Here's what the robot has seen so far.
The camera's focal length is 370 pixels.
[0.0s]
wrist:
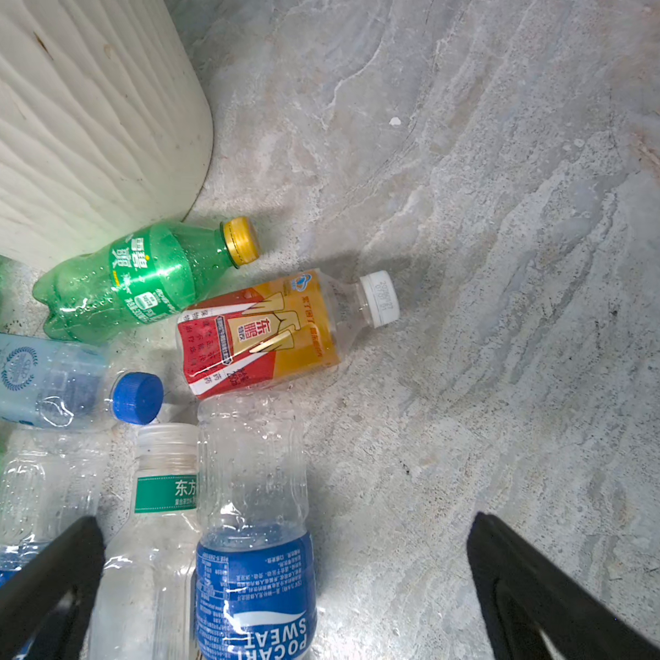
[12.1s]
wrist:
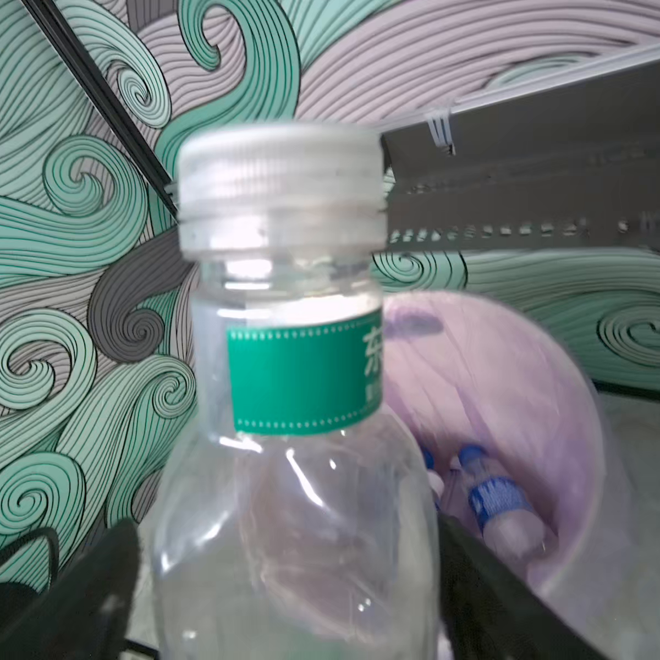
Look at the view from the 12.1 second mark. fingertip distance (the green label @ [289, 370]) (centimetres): 4.7
